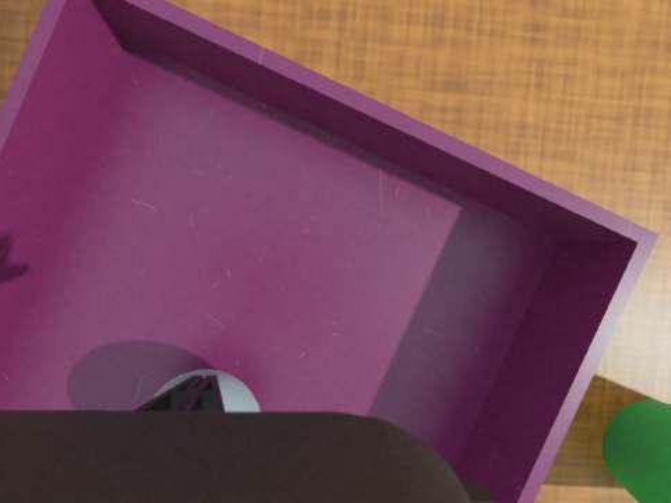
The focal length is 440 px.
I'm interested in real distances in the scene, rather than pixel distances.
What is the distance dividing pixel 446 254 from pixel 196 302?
0.14m

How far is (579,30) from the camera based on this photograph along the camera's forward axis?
0.811ft

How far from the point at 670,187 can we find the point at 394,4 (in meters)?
0.18

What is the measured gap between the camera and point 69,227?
22.0 cm

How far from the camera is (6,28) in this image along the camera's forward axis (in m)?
0.22

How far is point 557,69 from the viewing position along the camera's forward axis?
247 millimetres

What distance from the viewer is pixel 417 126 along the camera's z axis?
0.18 m

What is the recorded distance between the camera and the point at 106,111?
0.722ft

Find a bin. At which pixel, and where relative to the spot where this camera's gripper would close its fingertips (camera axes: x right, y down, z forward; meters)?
(260, 252), offset (0.001, -0.041, 0.094)

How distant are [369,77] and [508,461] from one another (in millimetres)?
203

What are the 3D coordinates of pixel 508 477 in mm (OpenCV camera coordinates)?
(78, 103, 205)

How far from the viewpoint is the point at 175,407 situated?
11.1cm

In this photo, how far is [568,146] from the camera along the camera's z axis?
0.25 meters

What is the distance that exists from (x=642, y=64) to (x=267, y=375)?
266 mm

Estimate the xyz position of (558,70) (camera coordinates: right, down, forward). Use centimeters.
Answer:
(12.1, -9.9, 24.7)
